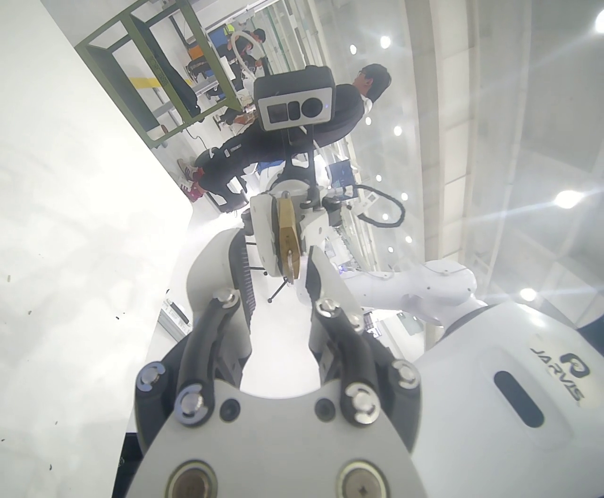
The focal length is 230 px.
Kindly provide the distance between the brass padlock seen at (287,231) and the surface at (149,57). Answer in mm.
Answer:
1714
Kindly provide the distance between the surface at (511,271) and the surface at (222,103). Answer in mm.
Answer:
4524
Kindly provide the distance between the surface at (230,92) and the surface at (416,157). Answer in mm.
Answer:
3772
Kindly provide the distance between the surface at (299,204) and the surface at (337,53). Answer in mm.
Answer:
5479
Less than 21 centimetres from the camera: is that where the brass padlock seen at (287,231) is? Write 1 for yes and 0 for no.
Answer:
1
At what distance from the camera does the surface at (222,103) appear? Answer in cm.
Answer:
141.9
